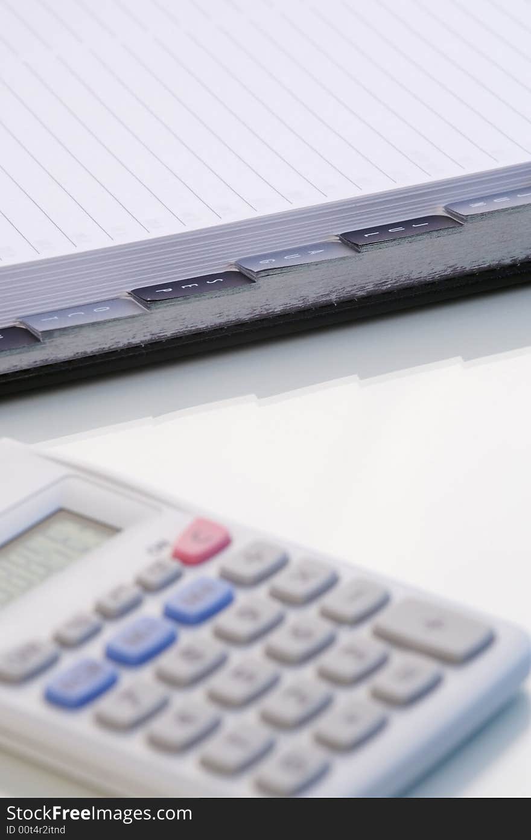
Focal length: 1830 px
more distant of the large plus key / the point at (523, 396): point at (523, 396)
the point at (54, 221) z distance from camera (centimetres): 36.8
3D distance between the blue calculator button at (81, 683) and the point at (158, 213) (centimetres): 13.7
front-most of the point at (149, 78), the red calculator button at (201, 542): red calculator button at (201, 542)
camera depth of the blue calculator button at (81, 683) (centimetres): 26.1
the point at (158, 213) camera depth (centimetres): 37.2
